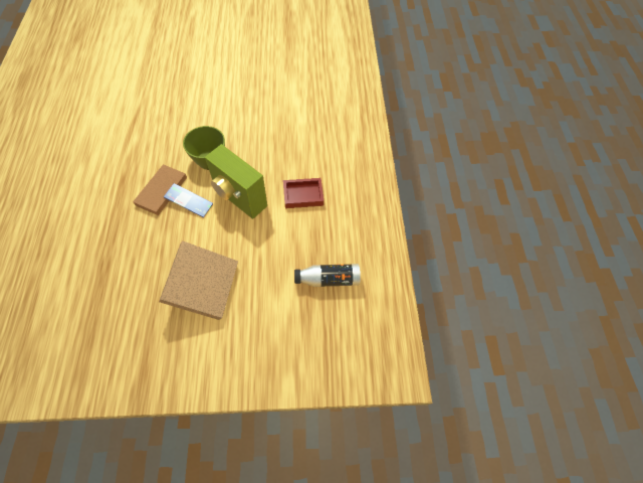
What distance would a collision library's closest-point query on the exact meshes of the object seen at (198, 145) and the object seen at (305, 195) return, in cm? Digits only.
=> 15.7
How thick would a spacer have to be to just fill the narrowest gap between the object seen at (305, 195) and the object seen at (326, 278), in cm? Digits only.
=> 16.4
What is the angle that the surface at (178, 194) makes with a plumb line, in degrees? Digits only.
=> 80
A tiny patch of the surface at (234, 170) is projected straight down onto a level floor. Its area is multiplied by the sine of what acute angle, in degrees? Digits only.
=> 90
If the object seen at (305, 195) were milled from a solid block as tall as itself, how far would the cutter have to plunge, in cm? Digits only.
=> 1.5
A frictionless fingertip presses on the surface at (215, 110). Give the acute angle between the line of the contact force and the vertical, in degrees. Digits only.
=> 0
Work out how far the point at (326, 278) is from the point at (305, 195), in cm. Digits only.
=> 23.4
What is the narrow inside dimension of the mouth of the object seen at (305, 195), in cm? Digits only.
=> 5.2
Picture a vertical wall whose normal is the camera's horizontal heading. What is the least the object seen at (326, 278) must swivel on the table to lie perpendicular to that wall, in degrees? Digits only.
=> 83
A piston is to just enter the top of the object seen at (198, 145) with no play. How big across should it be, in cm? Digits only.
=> 9.2
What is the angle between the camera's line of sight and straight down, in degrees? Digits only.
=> 28
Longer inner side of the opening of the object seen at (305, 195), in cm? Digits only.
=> 7.8
